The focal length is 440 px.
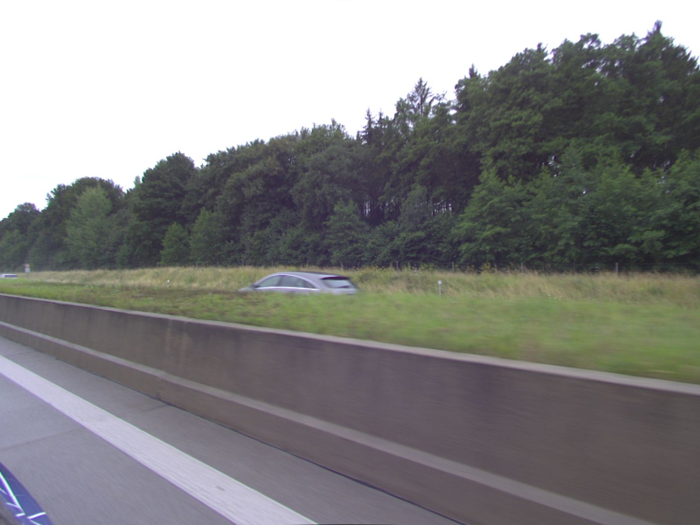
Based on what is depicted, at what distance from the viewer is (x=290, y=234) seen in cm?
5685

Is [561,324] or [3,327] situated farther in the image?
[3,327]

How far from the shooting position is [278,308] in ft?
21.2

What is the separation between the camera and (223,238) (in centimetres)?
7541

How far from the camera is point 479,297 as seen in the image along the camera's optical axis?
542 centimetres

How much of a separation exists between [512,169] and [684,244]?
14.4 meters

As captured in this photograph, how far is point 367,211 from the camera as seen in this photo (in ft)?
198

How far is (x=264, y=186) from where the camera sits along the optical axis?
2626 inches

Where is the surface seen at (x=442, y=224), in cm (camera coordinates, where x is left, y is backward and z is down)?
(-871, -4145, -356)

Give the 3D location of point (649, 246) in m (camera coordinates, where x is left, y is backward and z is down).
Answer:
(-19.26, -28.21, -0.97)

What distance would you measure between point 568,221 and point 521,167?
29.5 feet

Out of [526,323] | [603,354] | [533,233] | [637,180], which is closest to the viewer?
[603,354]

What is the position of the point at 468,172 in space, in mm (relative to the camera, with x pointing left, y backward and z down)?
(-12879, -47399, -9512)

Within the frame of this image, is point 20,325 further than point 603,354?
Yes

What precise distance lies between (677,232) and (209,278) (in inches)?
1647

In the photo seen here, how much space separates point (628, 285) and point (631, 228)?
9.84m

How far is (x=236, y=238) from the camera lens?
72.1 meters

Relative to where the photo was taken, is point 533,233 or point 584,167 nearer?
point 533,233

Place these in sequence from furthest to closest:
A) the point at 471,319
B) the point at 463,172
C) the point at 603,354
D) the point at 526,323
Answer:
the point at 463,172 > the point at 471,319 > the point at 526,323 > the point at 603,354

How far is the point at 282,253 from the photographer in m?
55.7

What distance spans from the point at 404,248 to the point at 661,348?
3985 cm

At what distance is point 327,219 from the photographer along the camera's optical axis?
175 feet

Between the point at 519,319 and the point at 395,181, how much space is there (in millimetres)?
52252
